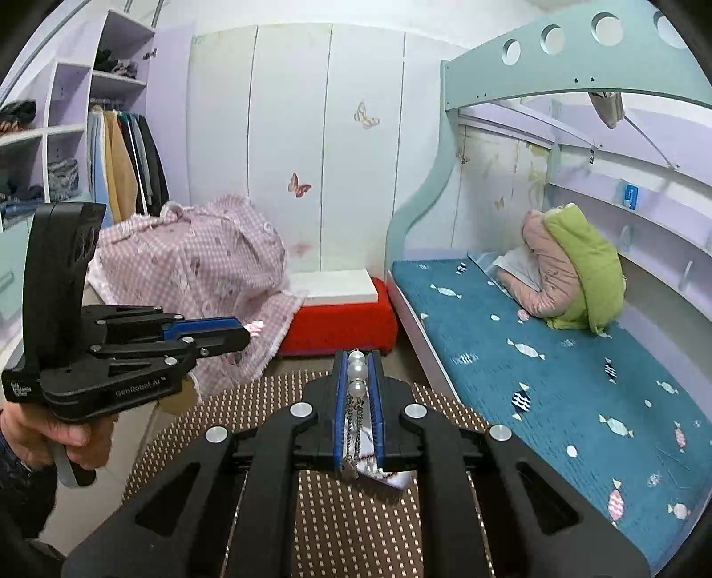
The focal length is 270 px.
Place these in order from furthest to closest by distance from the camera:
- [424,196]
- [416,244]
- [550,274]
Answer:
[416,244], [424,196], [550,274]

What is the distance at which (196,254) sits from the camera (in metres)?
0.744

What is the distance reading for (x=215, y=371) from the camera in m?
0.814

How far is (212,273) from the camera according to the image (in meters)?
0.821

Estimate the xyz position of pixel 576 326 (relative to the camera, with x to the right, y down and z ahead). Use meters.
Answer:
(1.052, 0.174, 0.986)

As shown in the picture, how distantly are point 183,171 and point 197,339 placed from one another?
4.726ft

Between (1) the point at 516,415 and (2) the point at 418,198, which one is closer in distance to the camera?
(1) the point at 516,415

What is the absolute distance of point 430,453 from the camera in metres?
0.060

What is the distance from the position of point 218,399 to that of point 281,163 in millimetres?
1235

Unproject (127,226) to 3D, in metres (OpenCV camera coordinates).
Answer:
(-0.877, -0.245, 0.766)

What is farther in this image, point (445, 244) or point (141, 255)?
point (445, 244)

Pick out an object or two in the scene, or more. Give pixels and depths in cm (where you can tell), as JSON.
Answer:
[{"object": "wardrobe", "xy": [67, 147]}, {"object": "pink checked cloth", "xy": [196, 271], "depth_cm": 75.0}]

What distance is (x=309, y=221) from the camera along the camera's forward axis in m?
1.450

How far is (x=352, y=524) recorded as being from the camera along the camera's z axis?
0.745ft

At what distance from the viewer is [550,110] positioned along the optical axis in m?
1.214

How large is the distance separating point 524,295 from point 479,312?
10.91 inches

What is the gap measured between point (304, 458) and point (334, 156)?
1.447 meters

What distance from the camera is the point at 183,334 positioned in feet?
0.474
